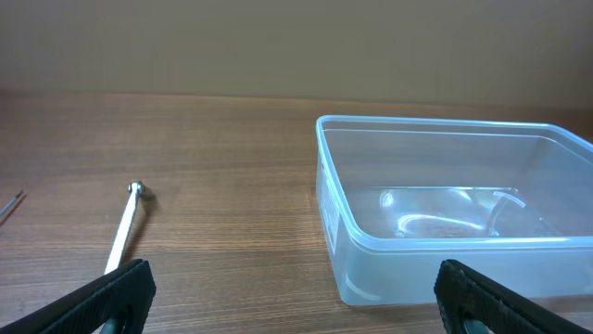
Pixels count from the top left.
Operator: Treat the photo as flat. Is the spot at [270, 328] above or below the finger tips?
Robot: below
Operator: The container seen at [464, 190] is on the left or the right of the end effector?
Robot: right
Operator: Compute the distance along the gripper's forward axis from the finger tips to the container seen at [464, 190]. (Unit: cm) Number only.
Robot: 27.9
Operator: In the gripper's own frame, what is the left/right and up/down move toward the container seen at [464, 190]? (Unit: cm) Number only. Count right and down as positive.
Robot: (22.6, 13.3)
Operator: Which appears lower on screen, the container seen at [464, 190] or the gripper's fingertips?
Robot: the gripper's fingertips
